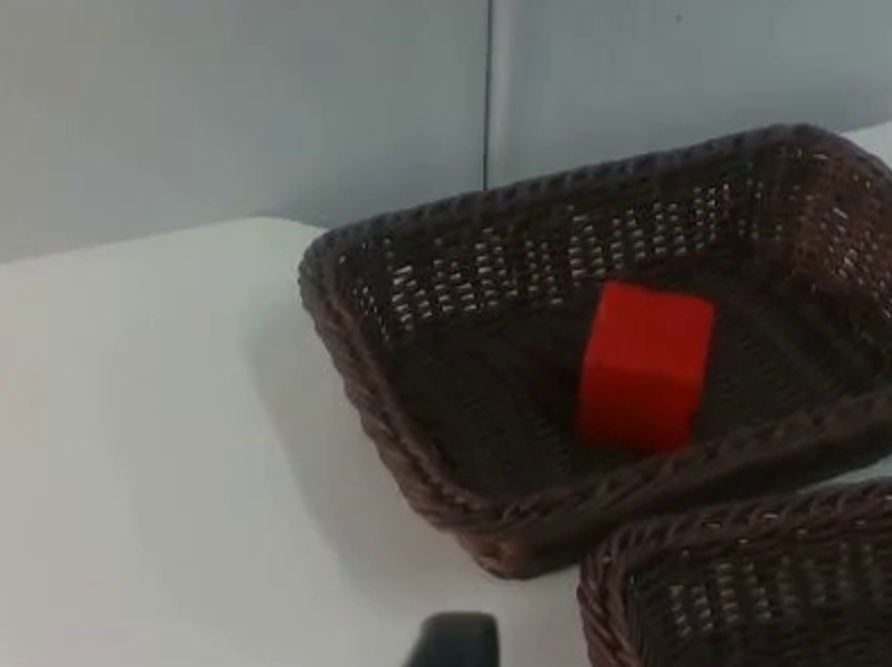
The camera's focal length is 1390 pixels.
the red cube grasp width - 4.8cm
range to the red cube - 56.9cm
